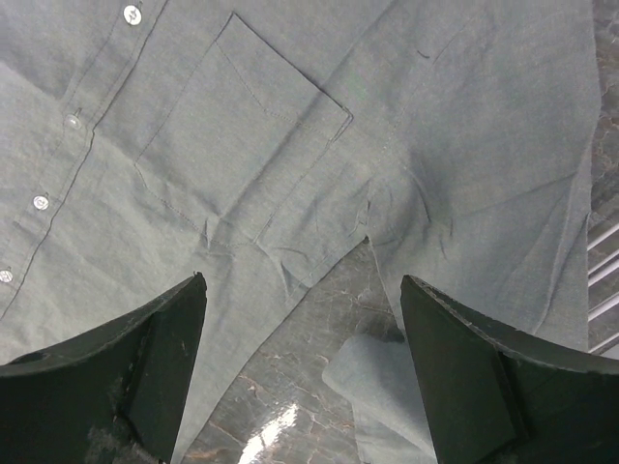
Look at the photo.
Question: To place the button located at (133, 16) at the chest pocket located at (248, 128), would a person move it down or up in the picture?
Answer: Down

Question: Would you say my fingertips are to the left of the button located at (133, 16)? Return a boolean.
Answer: False

Question: To line up with the chest pocket located at (248, 128), should the gripper head left or head right?
Answer: Left

Question: Would the fingertips overshoot the level of the chest pocket located at (248, 128) were the gripper moved 7 centimeters forward along its axis? Return a boolean.
Answer: False

